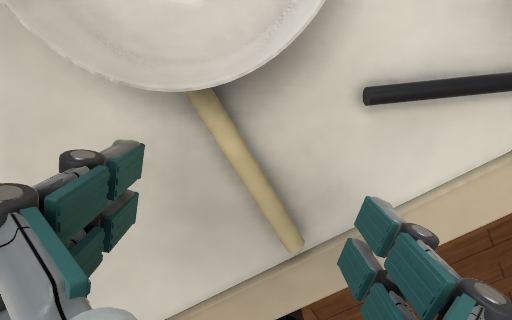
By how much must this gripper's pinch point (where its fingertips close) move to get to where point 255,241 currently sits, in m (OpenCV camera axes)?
(0.003, 0.038, 0.062)

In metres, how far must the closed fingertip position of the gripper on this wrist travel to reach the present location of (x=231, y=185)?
0.048

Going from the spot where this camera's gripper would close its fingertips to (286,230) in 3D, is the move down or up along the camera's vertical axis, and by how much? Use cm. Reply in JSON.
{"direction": "down", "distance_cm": 2.3}

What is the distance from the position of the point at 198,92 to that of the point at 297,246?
0.127 meters

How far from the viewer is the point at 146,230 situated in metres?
0.203

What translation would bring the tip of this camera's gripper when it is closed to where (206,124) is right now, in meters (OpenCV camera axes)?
(-0.027, -0.049, 0.017)

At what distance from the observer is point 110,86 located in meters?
0.168

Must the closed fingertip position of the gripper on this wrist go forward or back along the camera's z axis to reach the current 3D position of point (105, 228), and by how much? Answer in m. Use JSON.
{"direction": "back", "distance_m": 0.029}

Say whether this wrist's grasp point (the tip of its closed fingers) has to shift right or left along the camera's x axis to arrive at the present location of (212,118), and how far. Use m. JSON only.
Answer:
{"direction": "left", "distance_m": 0.023}

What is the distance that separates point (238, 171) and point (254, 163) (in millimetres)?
12

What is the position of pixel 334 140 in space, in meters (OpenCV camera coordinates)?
(0.054, -0.014, 0.182)

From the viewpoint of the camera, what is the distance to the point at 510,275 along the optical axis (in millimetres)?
1423

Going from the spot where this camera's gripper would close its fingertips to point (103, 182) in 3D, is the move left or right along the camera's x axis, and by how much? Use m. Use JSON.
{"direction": "left", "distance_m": 0.053}

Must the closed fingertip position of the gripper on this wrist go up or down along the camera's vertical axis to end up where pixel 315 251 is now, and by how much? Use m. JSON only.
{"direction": "down", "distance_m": 0.045}

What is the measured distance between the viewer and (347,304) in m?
1.470

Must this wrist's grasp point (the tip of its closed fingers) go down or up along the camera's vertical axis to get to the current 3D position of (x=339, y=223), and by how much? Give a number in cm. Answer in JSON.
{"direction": "down", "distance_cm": 2.2}

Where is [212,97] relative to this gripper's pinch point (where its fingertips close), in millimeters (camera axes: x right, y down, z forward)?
(-23, -65, 12)

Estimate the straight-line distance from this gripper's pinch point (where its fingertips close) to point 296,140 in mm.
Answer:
62

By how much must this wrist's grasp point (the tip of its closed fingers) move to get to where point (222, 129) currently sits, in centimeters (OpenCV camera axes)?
(-1.7, -4.6, 1.6)

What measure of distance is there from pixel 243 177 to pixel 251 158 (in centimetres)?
1.4
